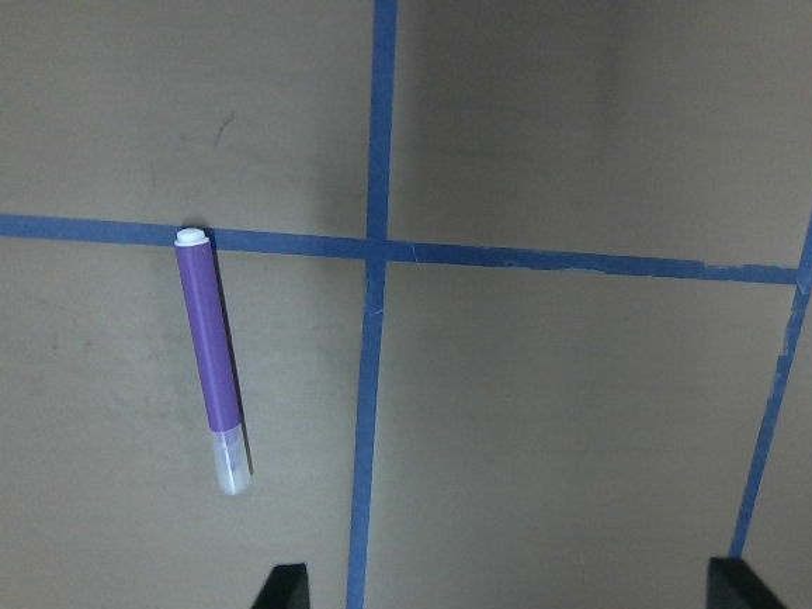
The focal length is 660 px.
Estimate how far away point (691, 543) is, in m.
0.426
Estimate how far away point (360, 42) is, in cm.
28.7
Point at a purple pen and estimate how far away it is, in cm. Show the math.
Position in the image: (191, 245)
Edges: (198, 363), (231, 357)
Size in pixels = sqrt((231 - 198)^2 + (363 - 357)^2) = 34 px
True size ≈ 1.6 cm
Distance = focal length * true size / size in pixels = 660 * 1.6 / 34 = 31.1 cm
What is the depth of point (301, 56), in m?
0.285
